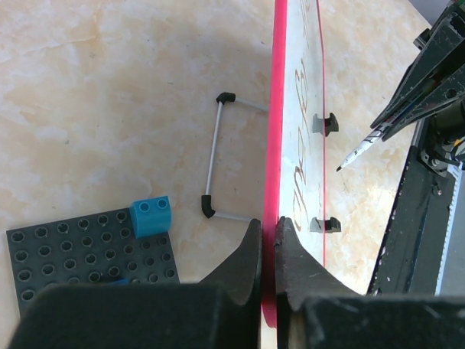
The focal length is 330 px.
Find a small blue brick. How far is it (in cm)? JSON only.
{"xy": [151, 216], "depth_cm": 30.0}
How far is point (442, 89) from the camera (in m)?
0.28
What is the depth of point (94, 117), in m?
0.33
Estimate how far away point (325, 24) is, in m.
0.54
